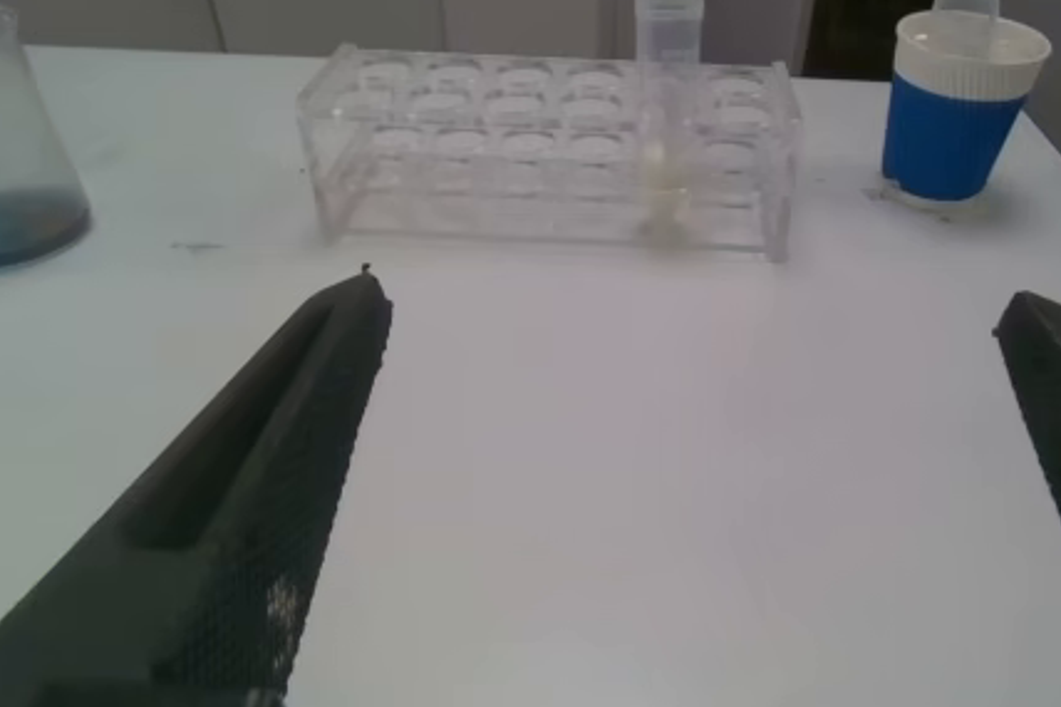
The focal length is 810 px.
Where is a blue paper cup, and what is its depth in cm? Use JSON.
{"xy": [970, 63], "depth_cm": 39.7}
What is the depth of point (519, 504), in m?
0.291
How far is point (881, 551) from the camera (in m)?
0.279
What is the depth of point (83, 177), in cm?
46.3
